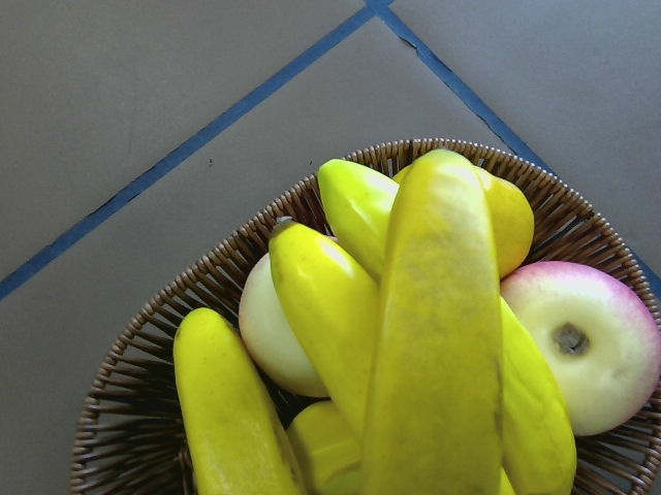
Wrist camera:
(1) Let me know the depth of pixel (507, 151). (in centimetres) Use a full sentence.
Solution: Pixel (507, 151) has a depth from the camera of 31.1cm.
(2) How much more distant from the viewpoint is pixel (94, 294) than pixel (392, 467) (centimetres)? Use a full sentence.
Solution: Measured from the camera, pixel (94, 294) sits behind pixel (392, 467) by 16.1cm.
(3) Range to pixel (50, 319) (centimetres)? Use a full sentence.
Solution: In this image, the depth of pixel (50, 319) is roughly 29.1cm.
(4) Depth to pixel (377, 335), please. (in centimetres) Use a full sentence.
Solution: The depth of pixel (377, 335) is 14.9cm.
